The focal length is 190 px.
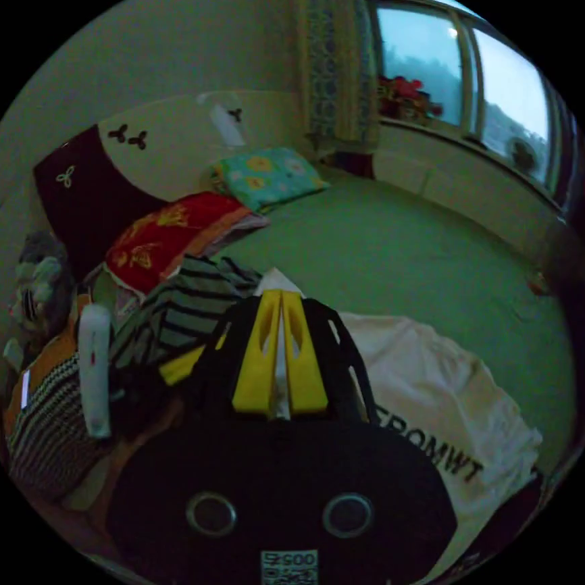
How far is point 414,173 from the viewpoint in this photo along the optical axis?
1.12 metres

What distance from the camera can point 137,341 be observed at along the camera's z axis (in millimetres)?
317

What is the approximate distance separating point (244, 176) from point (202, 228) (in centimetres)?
39.6

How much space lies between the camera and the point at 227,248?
2.436 ft

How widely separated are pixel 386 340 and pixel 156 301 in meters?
0.55

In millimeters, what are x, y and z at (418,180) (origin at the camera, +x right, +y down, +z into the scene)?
(973, -869, 1127)

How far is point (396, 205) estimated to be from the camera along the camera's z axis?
1.01m

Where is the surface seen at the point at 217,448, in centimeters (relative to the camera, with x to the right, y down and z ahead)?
(-2.1, 4.4, 4.0)

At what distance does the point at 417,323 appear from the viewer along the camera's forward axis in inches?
17.62

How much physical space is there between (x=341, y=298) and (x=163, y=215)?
79.3cm

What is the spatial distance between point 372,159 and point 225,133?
1.14 metres

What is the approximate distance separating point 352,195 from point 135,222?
1224 millimetres

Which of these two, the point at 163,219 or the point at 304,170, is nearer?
the point at 163,219

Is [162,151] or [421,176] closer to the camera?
[162,151]

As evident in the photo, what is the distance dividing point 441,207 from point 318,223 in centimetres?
105.9

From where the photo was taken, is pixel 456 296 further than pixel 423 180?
No

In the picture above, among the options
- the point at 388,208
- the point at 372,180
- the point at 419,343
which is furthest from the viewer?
the point at 372,180

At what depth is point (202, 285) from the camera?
377mm

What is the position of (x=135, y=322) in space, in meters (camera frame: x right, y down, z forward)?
(-0.356, 0.065, 0.337)

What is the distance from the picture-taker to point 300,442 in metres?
0.04

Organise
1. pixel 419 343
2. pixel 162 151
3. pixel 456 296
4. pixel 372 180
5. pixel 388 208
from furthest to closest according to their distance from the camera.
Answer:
pixel 372 180 > pixel 388 208 > pixel 162 151 > pixel 456 296 > pixel 419 343

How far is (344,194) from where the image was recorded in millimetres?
1084

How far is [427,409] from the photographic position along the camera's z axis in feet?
0.97
